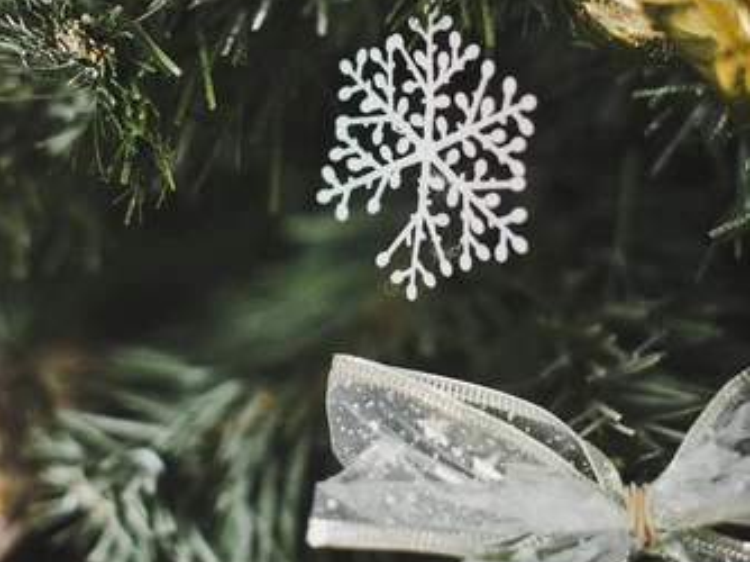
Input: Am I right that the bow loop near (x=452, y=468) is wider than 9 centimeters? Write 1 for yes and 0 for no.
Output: 0
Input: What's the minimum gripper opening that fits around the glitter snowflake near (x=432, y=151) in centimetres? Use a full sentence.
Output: From the image, the width of the glitter snowflake near (x=432, y=151) is estimated at 5.7 centimeters.
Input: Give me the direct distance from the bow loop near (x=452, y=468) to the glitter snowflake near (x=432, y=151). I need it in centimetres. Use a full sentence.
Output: The vector from the bow loop near (x=452, y=468) to the glitter snowflake near (x=432, y=151) has a length of 7.6 centimeters.
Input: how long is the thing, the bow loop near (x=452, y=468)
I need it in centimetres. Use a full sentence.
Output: Measured along its longest side, the bow loop near (x=452, y=468) is about 6.8 centimeters.
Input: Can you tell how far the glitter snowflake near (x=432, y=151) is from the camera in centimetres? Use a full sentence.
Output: The estimated depth of the glitter snowflake near (x=432, y=151) from the camera is 45.6 centimeters.
